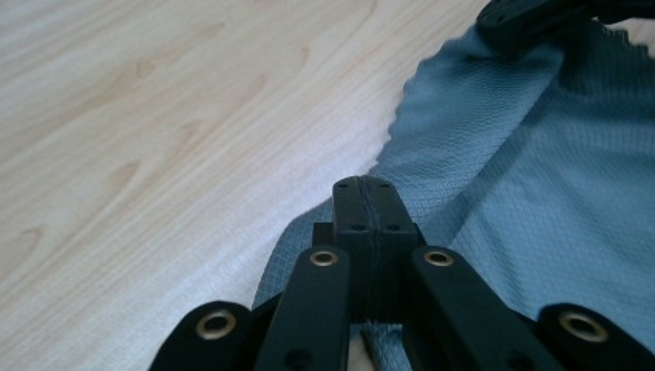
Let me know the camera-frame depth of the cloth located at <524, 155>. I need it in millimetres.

162 mm

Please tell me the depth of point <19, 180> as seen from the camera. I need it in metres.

0.167 m

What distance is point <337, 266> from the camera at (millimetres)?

69 mm

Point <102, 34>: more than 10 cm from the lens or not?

yep

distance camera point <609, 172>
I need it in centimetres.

15.2 cm

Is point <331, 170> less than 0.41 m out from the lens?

yep

